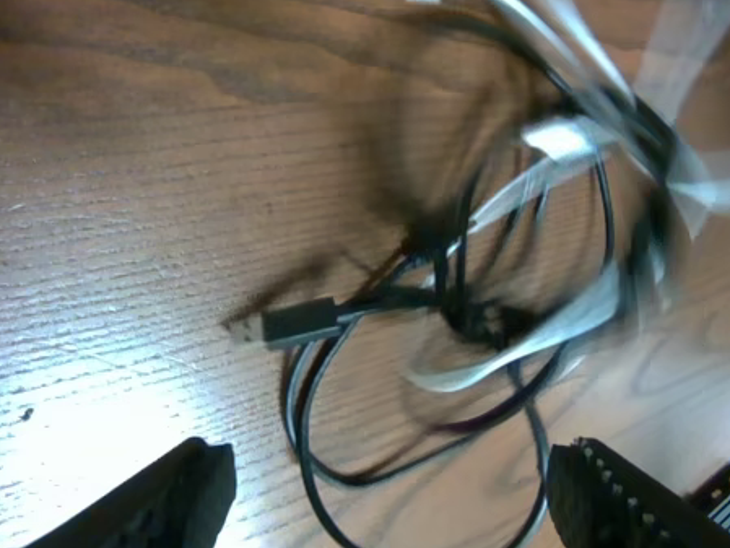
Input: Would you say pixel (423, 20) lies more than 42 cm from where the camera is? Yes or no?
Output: No.
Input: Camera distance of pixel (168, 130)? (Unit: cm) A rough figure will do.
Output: 17 cm.
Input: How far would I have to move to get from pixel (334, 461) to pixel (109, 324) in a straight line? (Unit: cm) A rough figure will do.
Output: 12 cm.
